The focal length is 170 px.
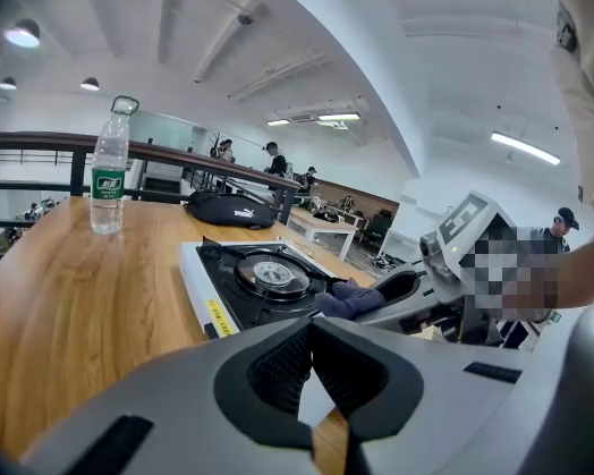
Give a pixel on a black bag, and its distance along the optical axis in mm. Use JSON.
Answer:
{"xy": [231, 208], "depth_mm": 648}

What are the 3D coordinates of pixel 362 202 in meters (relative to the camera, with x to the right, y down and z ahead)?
(1.719, -0.934, 4.281)

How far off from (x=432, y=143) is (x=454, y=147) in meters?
0.51

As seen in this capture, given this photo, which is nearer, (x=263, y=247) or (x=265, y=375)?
(x=265, y=375)

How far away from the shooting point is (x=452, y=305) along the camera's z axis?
0.11 meters

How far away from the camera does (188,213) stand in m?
0.64

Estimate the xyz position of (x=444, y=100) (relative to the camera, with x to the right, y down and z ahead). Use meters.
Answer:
(2.563, -2.425, 1.878)

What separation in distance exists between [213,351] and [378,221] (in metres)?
4.34

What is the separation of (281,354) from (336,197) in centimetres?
500.6

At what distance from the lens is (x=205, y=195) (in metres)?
0.63

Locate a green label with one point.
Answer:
(109, 176)

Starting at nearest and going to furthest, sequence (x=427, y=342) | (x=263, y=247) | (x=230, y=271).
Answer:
1. (x=427, y=342)
2. (x=230, y=271)
3. (x=263, y=247)

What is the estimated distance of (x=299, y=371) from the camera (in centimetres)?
8.6

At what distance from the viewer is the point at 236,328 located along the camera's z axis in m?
0.17

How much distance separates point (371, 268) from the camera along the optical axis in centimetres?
304.9

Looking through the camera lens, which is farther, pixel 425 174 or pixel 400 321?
pixel 425 174

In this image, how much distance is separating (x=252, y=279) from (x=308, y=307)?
0.317 ft

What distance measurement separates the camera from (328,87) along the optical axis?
3016mm

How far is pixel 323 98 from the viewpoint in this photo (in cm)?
347.1
